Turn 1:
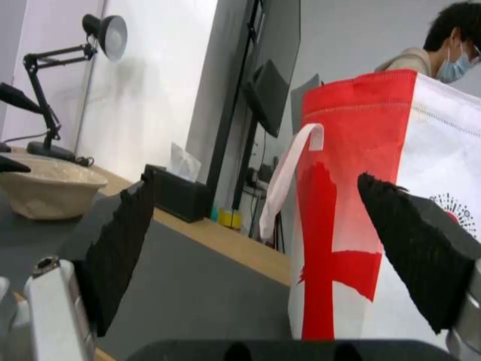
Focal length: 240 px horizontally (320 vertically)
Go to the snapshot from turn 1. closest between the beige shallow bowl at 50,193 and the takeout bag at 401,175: The takeout bag.
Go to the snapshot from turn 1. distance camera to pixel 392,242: 10.5 centimetres.
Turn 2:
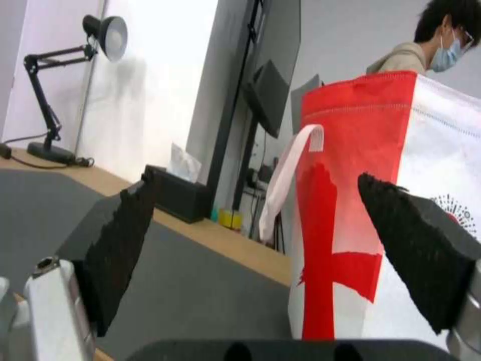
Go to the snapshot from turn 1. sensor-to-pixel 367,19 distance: 261.0 centimetres.
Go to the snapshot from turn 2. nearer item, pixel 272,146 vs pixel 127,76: Pixel 127,76.
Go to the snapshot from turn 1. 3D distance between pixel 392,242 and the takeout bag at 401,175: 11.2 centimetres.
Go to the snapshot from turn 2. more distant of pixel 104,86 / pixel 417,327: Pixel 104,86.
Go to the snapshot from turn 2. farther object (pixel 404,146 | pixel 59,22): Pixel 59,22.
